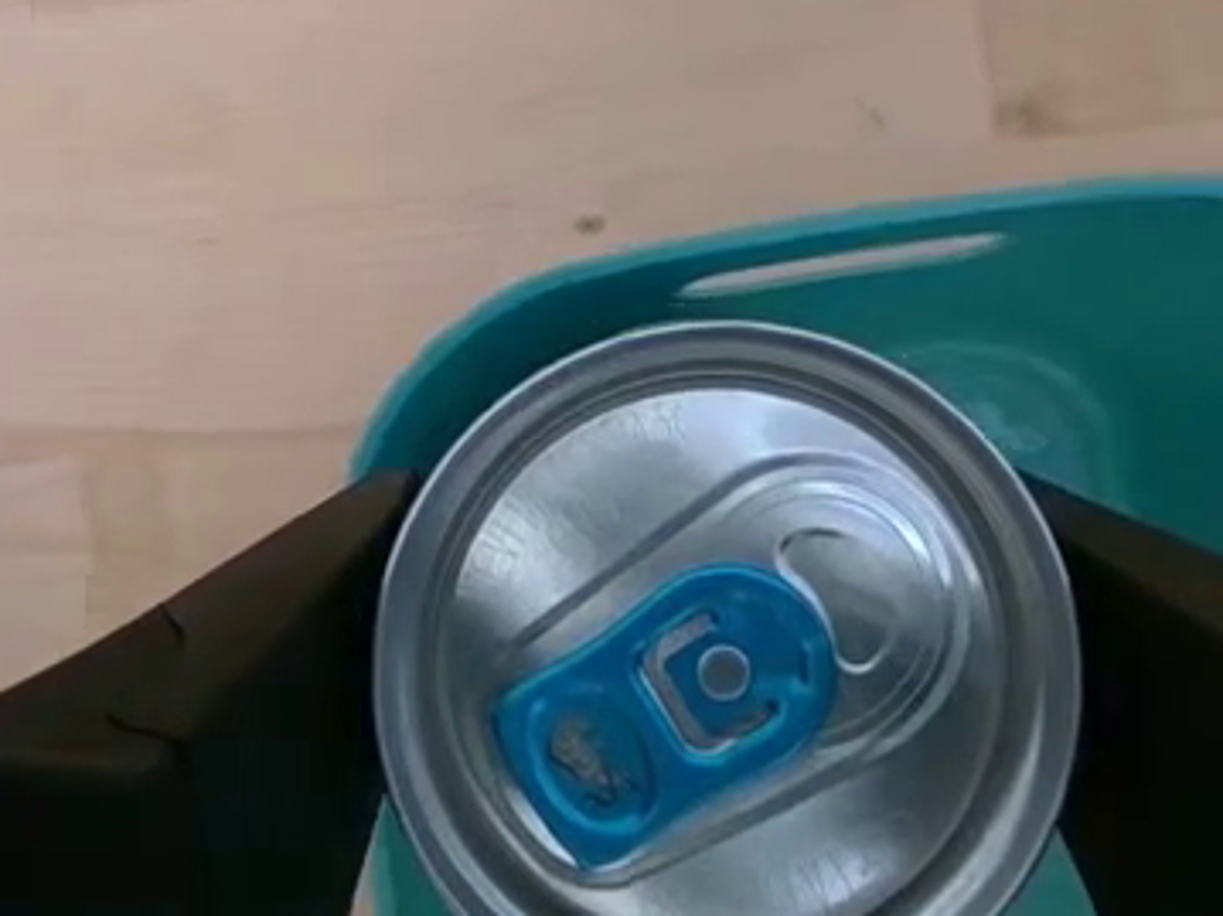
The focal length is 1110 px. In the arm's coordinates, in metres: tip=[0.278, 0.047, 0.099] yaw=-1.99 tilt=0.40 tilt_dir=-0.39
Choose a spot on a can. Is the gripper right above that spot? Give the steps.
Can: pixel (730, 669)
Going straight down, the gripper lands at: (687, 518)
Error right in the picture ≈ 0.001 m
Error up in the picture ≈ -0.008 m
Picture right, in the arm's axes = (cos(yaw), sin(yaw)) = (cos(-1.99), sin(-1.99)) = (-0.407, -0.913)
Picture up, in the arm's axes = (-sin(yaw), cos(yaw)) = (0.913, -0.407)
Move = error right × picture right + error up × picture up = 0.001 × (-0.407, -0.913) + (-0.008) × (0.913, -0.407) = (-0.008, 0.002) m
Goal = tip + move = (0.278, 0.047) + (-0.008, 0.002) = (0.270, 0.049) m
Length of the move = √((-0.008)² + 0.002²) = 0.008 m
Lined up (within 0.02 m)? 0.008 < 0.02, so yes
